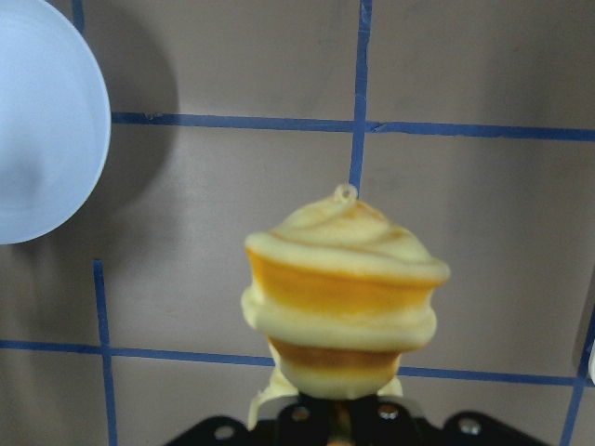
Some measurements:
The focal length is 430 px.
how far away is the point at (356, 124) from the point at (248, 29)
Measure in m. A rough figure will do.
Around 0.12 m, point to point.

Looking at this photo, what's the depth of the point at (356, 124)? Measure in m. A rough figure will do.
Roughly 0.38 m.

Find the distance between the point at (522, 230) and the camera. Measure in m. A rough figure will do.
I'd estimate 0.39 m.

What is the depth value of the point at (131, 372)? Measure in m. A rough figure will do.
It's roughly 0.46 m from the lens.

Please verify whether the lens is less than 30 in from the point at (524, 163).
yes

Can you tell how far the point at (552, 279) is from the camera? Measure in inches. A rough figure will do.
16 in.

